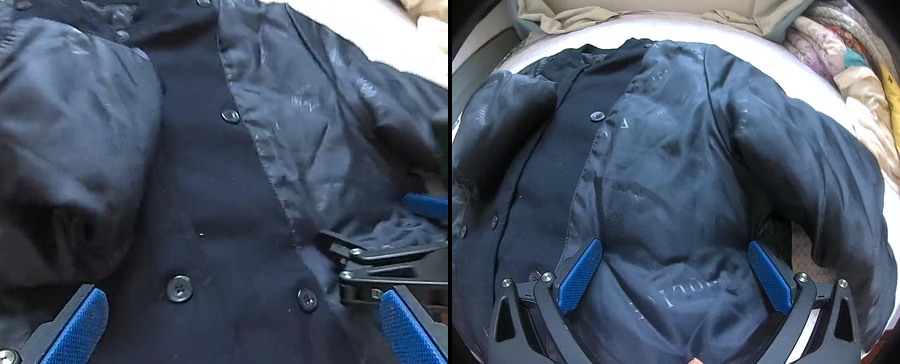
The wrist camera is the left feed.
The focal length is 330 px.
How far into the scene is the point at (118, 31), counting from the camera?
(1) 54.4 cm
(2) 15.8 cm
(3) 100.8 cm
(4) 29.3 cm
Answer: 4
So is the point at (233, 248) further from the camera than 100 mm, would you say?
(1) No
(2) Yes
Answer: 2
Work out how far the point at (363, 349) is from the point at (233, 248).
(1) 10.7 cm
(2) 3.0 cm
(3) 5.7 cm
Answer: 1
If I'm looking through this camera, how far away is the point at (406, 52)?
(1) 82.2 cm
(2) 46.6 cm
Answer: 2
